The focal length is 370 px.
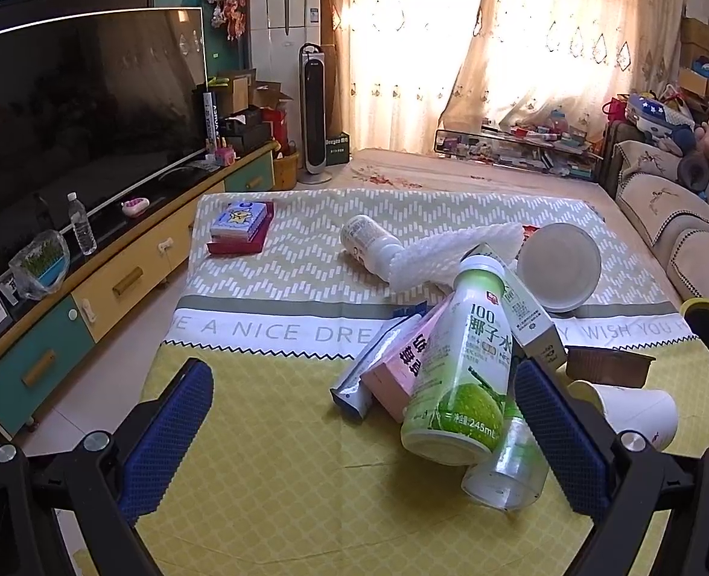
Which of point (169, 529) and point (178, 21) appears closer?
point (169, 529)

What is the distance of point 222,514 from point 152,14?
1994mm

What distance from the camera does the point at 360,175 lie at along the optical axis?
2.205 m

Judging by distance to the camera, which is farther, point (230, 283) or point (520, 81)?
point (520, 81)

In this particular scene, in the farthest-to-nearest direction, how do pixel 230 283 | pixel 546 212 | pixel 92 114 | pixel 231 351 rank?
pixel 92 114 → pixel 546 212 → pixel 230 283 → pixel 231 351

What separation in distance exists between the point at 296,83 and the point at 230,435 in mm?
2581

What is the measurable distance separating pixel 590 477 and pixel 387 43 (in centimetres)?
309.2

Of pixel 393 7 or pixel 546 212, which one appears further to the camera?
pixel 393 7

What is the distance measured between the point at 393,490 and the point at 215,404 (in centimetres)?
15.7

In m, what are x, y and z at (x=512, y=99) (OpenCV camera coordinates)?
(1.261, -1.477, 2.476)

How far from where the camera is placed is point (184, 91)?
1.663 meters

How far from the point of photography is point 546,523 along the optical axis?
194 millimetres

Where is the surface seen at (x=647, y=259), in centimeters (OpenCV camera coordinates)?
(144.5, -11.3, 140.9)

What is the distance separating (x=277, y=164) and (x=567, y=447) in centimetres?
244.4

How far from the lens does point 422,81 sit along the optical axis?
8.448 ft

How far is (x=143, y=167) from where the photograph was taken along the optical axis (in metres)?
1.564

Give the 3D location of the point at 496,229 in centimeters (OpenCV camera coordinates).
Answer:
(14.2, -5.7, 34.8)

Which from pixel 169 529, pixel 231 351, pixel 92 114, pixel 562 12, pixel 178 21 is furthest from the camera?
pixel 562 12

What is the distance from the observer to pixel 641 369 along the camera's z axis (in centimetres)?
23.2

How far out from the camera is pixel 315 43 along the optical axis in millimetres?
2230

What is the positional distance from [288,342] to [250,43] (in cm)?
258.7

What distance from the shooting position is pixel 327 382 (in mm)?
305

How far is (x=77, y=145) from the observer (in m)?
1.149
